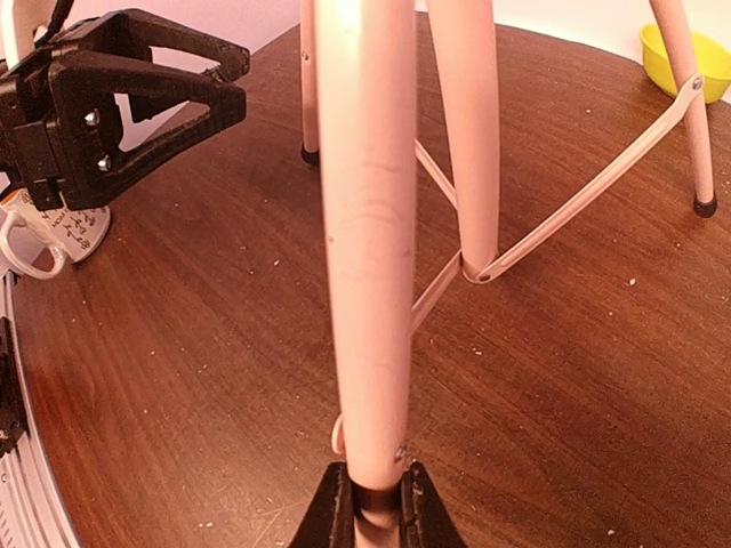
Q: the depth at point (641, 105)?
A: 28.7 centimeters
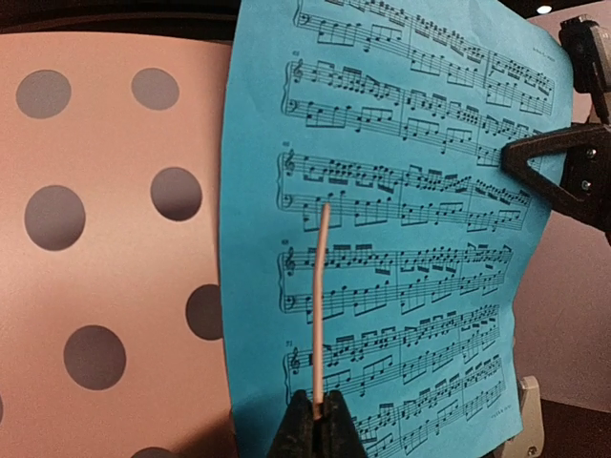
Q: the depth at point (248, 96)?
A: 11.2 centimeters
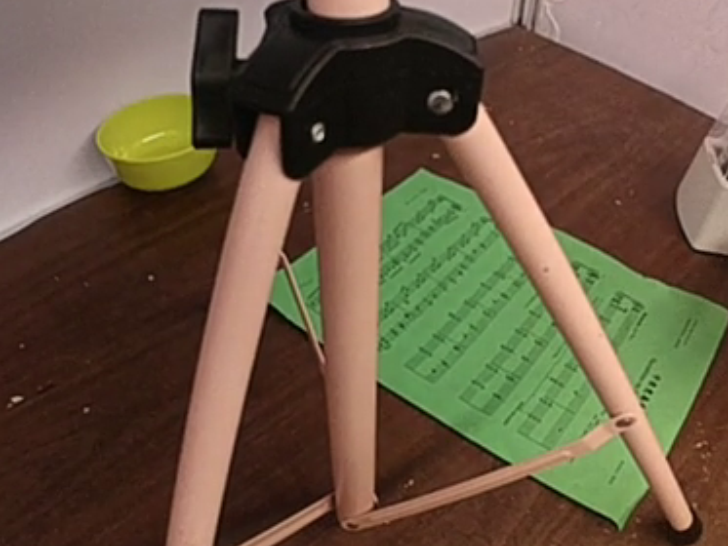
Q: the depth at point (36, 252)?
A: 50.3 centimeters
